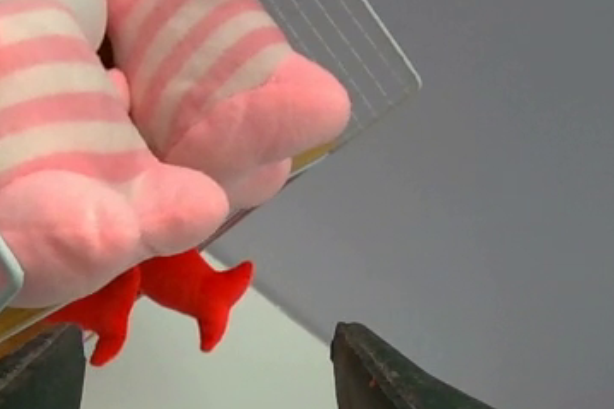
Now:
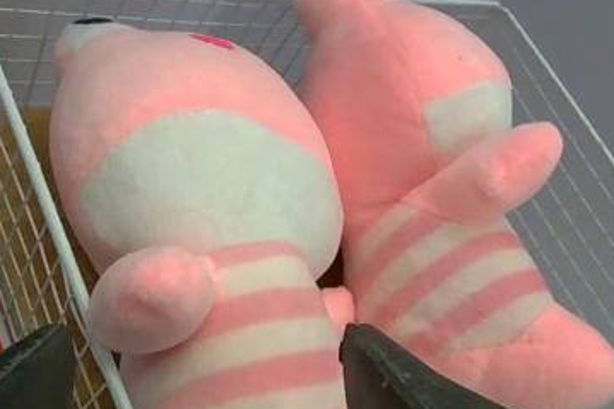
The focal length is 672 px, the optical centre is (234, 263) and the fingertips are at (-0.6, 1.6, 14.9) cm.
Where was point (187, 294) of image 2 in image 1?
out of view
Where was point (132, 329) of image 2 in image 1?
out of view
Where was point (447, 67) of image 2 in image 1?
out of view
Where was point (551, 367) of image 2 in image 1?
[296, 100]
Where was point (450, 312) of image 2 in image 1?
[211, 68]
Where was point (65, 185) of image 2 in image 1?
out of view
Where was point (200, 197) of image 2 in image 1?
out of view
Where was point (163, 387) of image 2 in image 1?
out of view
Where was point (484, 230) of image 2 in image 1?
out of view
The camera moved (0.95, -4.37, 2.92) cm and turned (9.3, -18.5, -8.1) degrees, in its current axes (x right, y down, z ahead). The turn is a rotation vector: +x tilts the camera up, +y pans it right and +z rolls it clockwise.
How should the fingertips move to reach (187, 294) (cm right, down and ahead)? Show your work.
In image 1: out of view, so can't triangulate
Depth ≈ 15.7 cm
Right of the camera = (x - centre x) · depth / focal length = (187 - 234) · 15.7 / 672 = -1.1 cm
Down from the camera = (y - centre y) · depth / focal length = (294 - 263) · 15.7 / 672 = 0.7 cm
Offset = (right, down, depth) - fingertips = (-1.1, 0.7, 15.7) - (-0.6, 1.6, 14.9) = (-0.5, -0.9, 0.8) cm
Is that point where the fingertips would close? maybe
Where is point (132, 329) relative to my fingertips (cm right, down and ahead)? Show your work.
In image 1: out of view, so can't triangulate
Depth ≈ 15.7 cm
Right of the camera = (x - centre x) · depth / focal length = (132 - 234) · 15.7 / 672 = -2.4 cm
Down from the camera = (y - centre y) · depth / focal length = (329 - 263) · 15.7 / 672 = 1.5 cm
Offset = (right, down, depth) - fingertips = (-2.4, 1.5, 15.7) - (-0.6, 1.6, 14.9) = (-1.8, -0.1, 0.8) cm
Is that point where the fingertips would close? maybe
